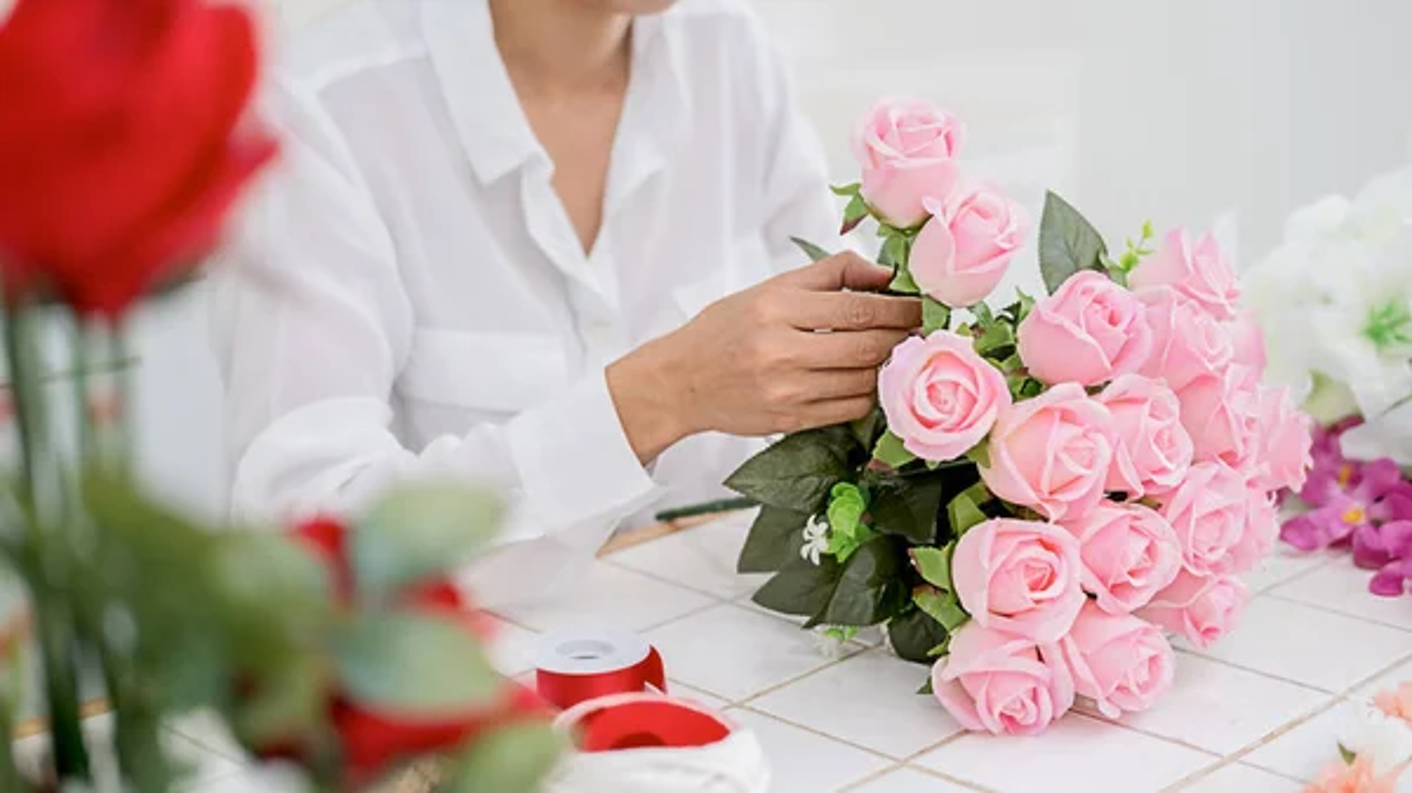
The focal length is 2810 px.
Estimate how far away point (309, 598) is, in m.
0.768
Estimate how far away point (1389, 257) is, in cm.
155.1
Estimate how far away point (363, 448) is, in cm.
157.5
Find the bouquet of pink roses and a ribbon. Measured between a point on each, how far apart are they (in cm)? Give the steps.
Bouquet of pink roses: at (1029, 455), depth ≈ 128.2 cm
Ribbon: at (594, 667), depth ≈ 126.6 cm
Difference across the image ≈ 22.0 cm
Depth difference = 128.2 − 126.6 = 1.6 cm
Straight-line distance = √(difference across the image² + depth difference²) = √(22.0² + 1.6²) = 22.1 cm
